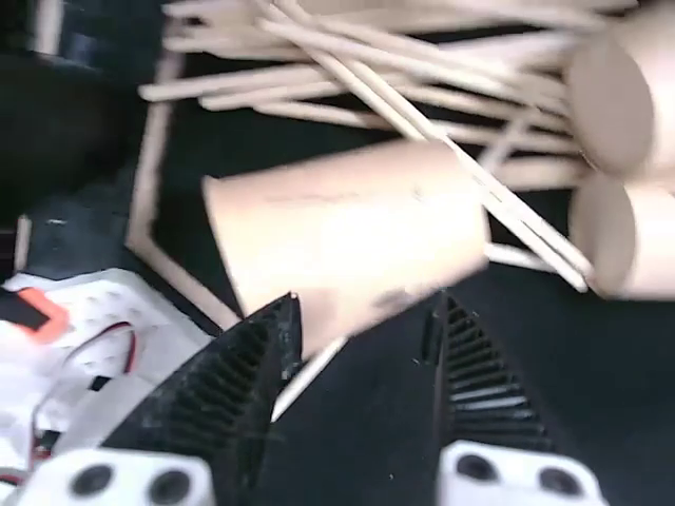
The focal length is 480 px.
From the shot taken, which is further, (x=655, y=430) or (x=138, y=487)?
(x=655, y=430)

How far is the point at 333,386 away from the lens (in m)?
0.241

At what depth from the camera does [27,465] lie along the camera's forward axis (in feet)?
0.557

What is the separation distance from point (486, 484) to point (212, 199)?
0.117 meters

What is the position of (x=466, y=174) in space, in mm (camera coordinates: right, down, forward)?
(48, -26, 171)

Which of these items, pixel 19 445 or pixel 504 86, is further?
pixel 504 86

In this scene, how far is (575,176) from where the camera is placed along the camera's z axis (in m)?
0.225

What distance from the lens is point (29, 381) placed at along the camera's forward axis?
18.5 centimetres

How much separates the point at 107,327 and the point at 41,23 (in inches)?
4.77

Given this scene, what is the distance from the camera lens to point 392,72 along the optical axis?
0.202m

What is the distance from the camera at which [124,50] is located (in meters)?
0.186

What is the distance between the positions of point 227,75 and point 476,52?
0.103 m

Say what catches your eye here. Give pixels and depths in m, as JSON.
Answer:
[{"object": "paper cup", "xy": [348, 226], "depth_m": 0.161}]

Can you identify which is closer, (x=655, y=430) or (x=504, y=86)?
(x=504, y=86)

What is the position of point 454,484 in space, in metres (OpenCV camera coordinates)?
(0.019, 0.036, 0.073)

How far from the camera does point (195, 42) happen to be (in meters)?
0.186

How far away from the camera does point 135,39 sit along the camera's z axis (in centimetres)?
18.5
